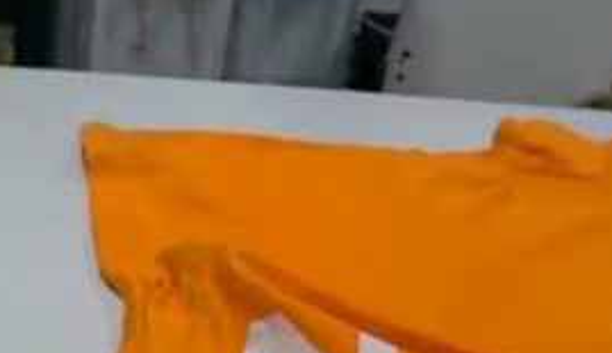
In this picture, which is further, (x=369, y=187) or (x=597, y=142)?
(x=597, y=142)

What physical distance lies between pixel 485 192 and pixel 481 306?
0.155 meters

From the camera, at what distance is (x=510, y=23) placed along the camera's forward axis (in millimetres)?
2294

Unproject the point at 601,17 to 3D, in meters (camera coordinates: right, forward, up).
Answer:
(0.826, 2.386, 0.443)

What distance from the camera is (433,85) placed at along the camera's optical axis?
228.6cm

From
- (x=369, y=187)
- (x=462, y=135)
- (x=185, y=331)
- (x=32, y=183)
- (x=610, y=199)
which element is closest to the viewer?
(x=185, y=331)

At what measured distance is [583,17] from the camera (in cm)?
236.6

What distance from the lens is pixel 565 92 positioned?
2.447 meters

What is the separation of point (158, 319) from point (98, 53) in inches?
52.92

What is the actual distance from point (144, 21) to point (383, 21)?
70.8 cm

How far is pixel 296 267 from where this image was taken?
1.182ft

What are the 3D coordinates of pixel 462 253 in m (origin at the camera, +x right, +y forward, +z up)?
(0.081, 0.415, -0.042)

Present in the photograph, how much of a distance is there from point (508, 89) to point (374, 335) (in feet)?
7.082

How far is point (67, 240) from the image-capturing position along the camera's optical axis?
1.125 ft

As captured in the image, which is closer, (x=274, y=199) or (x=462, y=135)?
(x=274, y=199)

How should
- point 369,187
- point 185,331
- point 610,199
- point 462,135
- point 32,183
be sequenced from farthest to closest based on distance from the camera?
point 462,135, point 610,199, point 369,187, point 32,183, point 185,331

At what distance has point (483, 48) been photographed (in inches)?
90.37

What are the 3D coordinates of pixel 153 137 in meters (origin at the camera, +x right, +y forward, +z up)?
(-0.097, 0.474, 0.024)

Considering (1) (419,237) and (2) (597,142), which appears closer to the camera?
(1) (419,237)

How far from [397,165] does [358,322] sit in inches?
8.65

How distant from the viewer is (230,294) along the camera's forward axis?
0.311 m

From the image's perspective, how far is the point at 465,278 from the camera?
1.267ft

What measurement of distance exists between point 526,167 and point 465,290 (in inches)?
8.46
